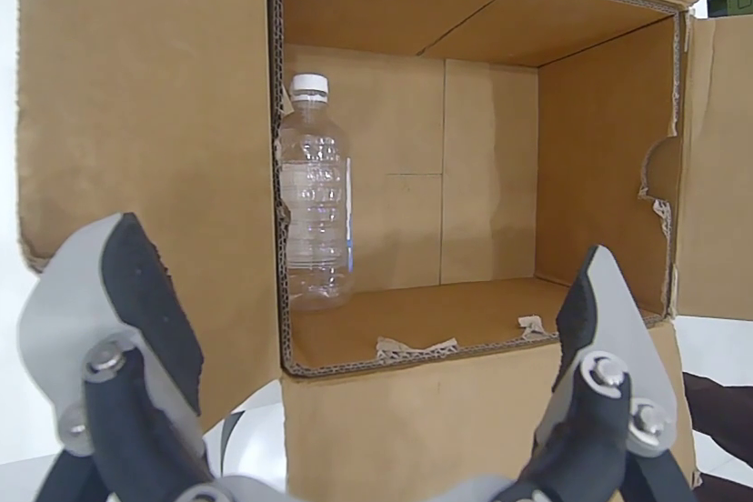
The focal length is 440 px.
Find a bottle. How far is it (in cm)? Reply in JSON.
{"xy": [313, 145], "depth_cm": 33.4}
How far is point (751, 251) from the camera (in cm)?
32.2
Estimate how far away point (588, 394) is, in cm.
8.1
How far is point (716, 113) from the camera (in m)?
0.317
